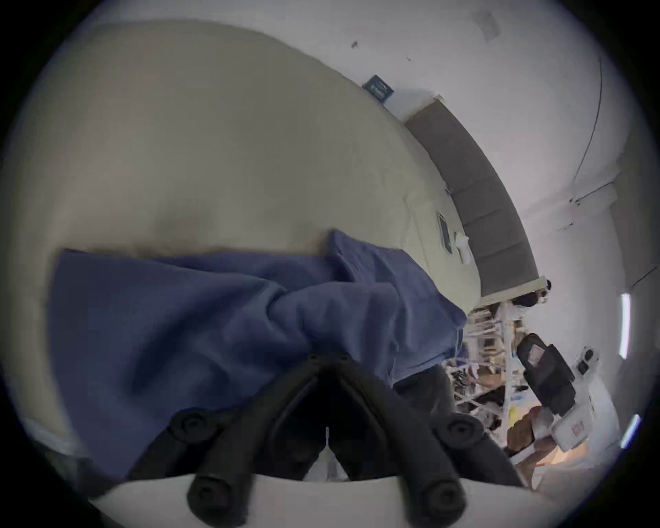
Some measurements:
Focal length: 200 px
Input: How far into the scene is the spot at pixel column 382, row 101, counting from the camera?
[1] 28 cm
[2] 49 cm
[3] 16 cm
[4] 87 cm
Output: [4] 87 cm
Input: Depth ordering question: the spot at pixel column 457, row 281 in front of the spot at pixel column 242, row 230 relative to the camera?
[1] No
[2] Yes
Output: [1] No
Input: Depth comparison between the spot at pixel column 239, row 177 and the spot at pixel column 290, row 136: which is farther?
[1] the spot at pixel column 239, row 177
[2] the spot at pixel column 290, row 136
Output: [2] the spot at pixel column 290, row 136
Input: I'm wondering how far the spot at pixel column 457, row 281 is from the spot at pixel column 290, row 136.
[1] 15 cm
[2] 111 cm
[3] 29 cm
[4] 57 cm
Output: [4] 57 cm
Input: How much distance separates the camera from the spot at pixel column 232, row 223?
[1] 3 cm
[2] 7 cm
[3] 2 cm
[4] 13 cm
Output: [4] 13 cm
